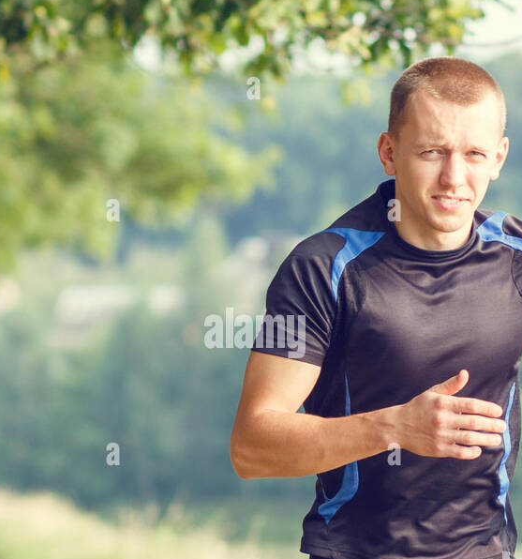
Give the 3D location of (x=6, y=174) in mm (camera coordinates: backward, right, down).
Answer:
(-19177, -3251, -1327)

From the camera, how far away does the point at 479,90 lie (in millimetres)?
3268

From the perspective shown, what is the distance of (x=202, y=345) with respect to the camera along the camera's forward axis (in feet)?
213

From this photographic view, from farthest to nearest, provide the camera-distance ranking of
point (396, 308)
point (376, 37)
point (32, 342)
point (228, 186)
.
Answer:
point (32, 342) > point (228, 186) > point (376, 37) > point (396, 308)

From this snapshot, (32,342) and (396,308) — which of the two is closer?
(396,308)

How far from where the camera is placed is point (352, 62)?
638cm

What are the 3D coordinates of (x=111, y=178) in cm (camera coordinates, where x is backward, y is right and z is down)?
(-2036, -203, -136)

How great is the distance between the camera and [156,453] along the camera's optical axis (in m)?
65.2

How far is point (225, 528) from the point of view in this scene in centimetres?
3531

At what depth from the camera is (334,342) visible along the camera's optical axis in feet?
10.7

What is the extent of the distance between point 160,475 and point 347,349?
63.0 m

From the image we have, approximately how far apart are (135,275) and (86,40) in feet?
205

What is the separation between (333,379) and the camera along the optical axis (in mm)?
3310

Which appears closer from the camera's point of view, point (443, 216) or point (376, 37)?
point (443, 216)

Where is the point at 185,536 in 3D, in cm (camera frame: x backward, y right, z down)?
(-1636, -84, 283)

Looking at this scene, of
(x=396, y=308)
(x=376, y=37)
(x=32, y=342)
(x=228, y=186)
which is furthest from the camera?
(x=32, y=342)

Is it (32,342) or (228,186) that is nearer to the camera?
(228,186)

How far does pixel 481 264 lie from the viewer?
3314 millimetres

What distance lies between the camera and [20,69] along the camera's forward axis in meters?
9.59

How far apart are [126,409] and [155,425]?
1525 millimetres

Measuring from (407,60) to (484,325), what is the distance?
3213 millimetres

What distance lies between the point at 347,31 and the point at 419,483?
3.03 meters

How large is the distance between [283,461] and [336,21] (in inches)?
128
